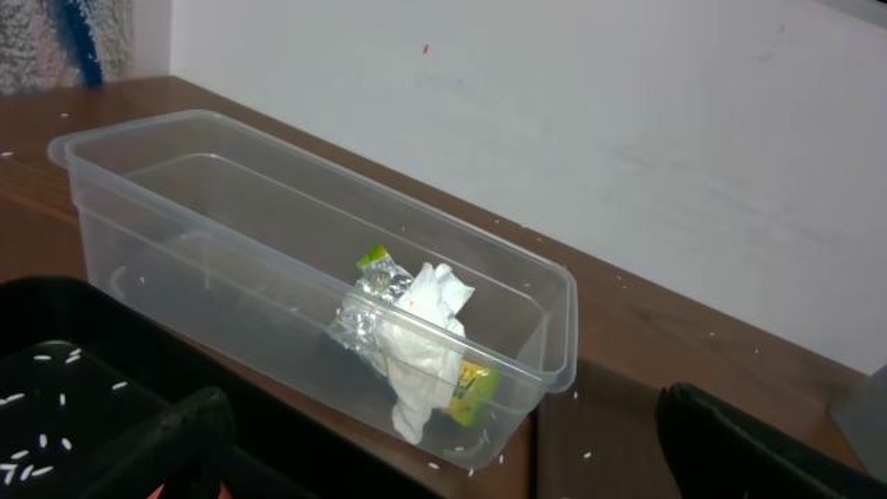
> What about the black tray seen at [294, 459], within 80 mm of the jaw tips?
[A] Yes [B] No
[B] No
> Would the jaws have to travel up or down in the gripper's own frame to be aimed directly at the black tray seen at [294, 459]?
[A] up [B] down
[B] down
